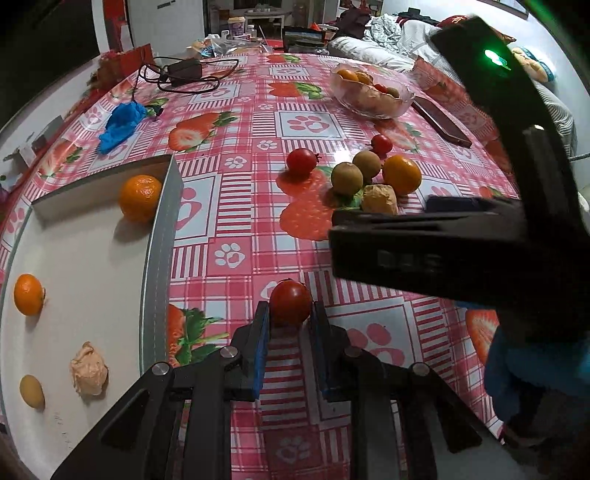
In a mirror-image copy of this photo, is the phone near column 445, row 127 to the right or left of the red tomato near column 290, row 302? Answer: left
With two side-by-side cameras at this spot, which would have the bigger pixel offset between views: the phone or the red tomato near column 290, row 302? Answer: the red tomato
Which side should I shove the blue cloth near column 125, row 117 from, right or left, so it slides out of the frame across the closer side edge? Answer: right
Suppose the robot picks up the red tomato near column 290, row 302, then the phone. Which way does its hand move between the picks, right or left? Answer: right
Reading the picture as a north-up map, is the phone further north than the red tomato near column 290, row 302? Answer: yes
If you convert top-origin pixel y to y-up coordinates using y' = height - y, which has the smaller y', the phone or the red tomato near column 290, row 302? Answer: the red tomato
